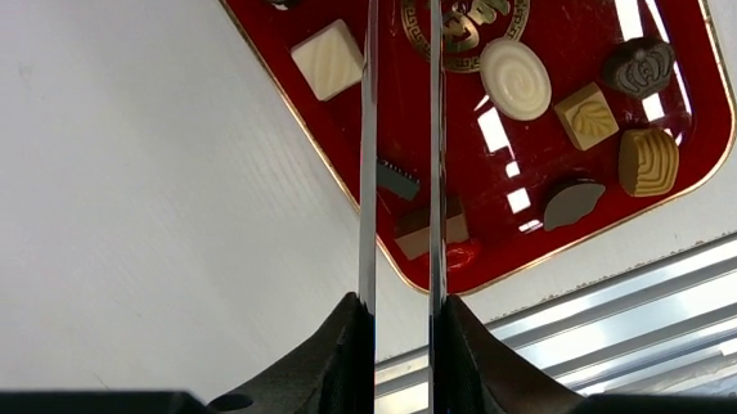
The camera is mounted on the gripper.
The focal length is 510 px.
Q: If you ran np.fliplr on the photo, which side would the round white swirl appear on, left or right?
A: left
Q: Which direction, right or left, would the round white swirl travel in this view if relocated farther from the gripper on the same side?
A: right
